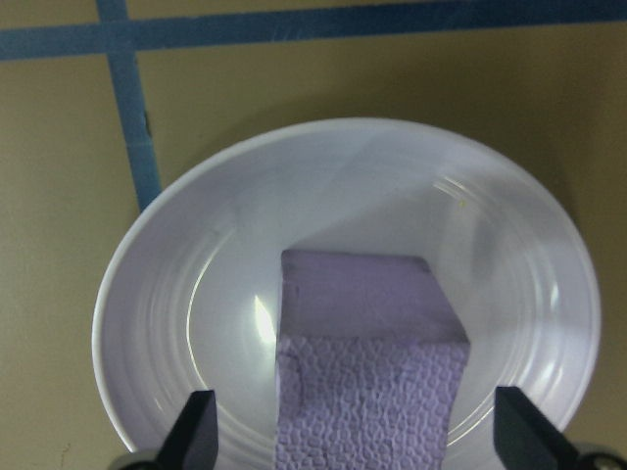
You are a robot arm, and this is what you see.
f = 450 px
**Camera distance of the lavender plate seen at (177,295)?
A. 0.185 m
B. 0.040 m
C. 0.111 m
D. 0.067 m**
A. 0.185 m

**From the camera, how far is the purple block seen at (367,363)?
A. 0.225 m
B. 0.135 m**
B. 0.135 m

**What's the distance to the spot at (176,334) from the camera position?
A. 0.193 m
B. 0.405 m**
A. 0.193 m

